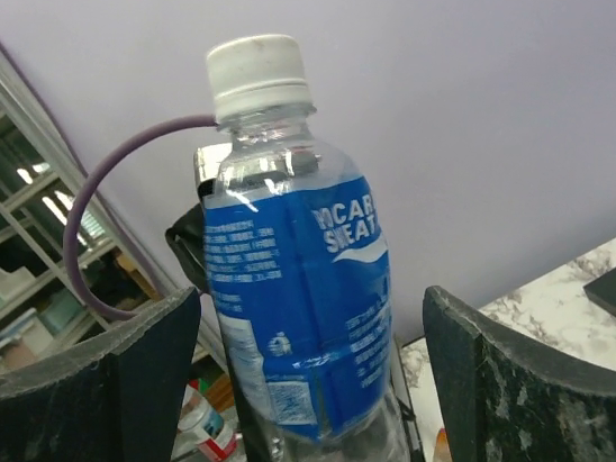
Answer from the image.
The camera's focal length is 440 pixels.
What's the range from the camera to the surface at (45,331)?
2523mm
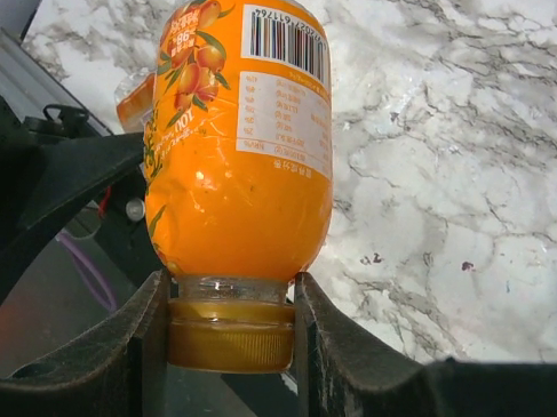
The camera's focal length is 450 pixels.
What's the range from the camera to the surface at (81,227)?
589mm
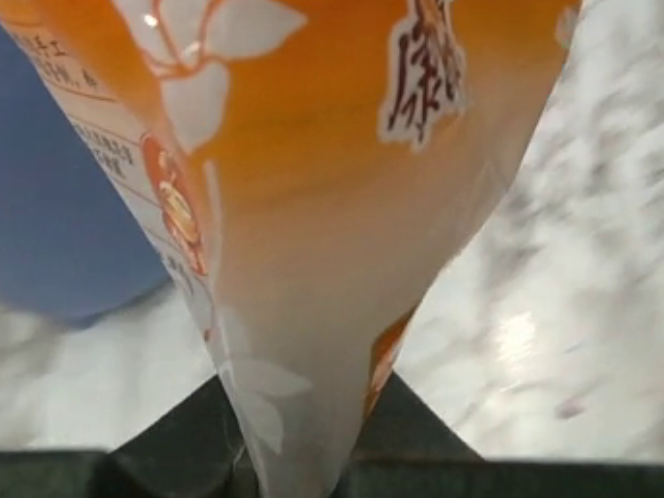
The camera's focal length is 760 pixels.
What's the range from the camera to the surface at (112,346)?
519mm
